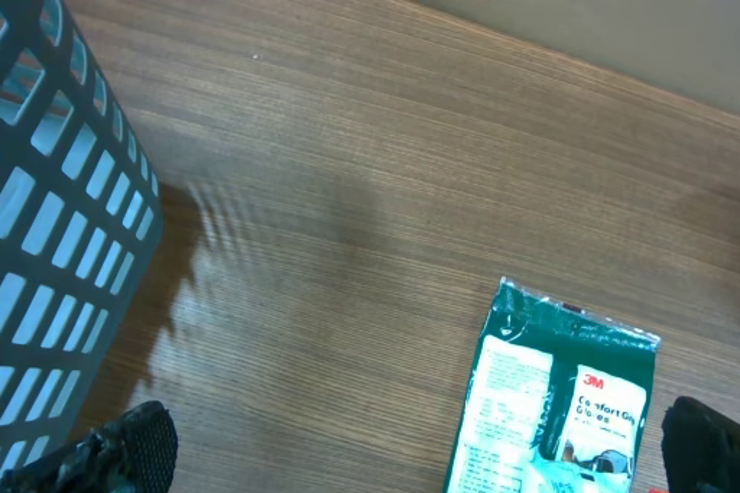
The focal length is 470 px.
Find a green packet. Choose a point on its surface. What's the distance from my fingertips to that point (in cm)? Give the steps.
Where the fingertips would meet: pixel (415, 427), depth ≈ 9.5 cm
Green packet: pixel (561, 370), depth ≈ 34.0 cm
Ahead = object depth - fingertip depth = 34.0 - 9.5 = 24.5 cm
Right of the fingertips ≈ 10.4 cm
Down from the fingertips ≈ 4.6 cm
Distance = √(ahead² + right² + down²) = √(24.5² + 10.4² + 4.6²) = 27.0 cm
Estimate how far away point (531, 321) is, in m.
0.349
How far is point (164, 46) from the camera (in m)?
0.389
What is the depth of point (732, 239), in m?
0.411
